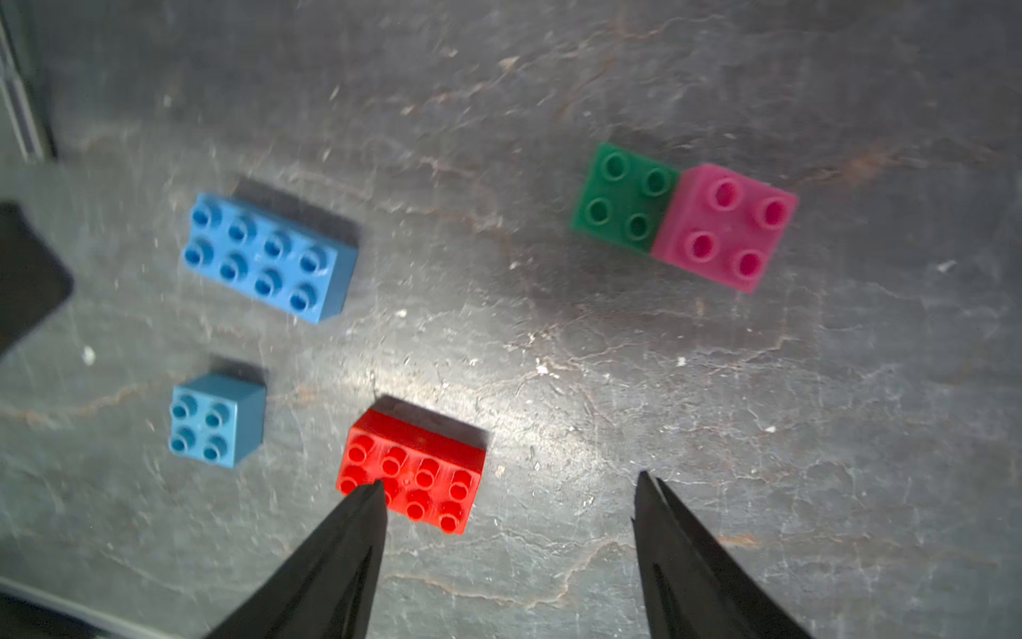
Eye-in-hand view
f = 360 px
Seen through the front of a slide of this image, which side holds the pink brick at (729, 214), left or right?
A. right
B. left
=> A.
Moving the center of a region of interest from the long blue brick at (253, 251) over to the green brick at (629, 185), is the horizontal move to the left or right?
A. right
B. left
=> A.
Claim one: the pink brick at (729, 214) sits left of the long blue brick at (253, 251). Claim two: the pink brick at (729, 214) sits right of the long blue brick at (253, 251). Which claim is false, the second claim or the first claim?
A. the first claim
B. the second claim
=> A.
